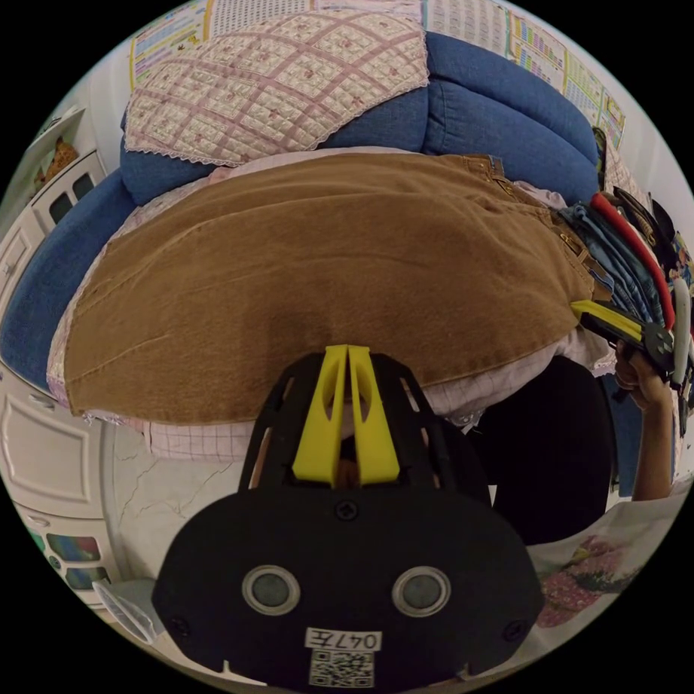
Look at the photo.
Distance of pixel (280,255) from the lens? Use metres. Round it. Digits only.
Answer:
0.15
Any idea how far pixel (320,223) is from pixel (280,255)? Use metres. Round it. Digits only.
Answer:
0.05
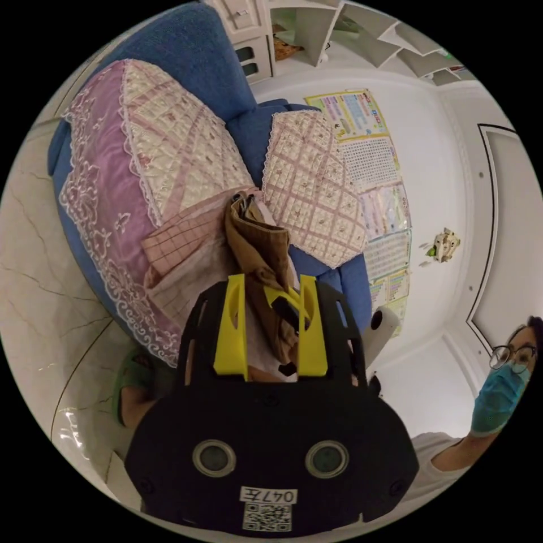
Distance of pixel (399,237) from the lens? Use metres. Round it. Digits only.
Answer:
2.07
Any idea how far pixel (399,237) is from pixel (276,144)? Use metres. Round it. Digits only.
Answer:
2.32
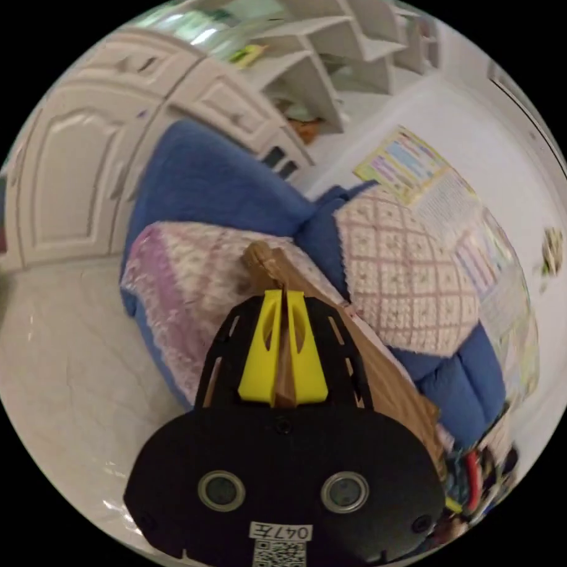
Distance of pixel (385,235) from the lens? Use metres. Round it. Digits only.
Answer:
1.13
Any idea how far pixel (387,209) is from pixel (293,136)? Use metres. Round it. Digits only.
Answer:
1.00
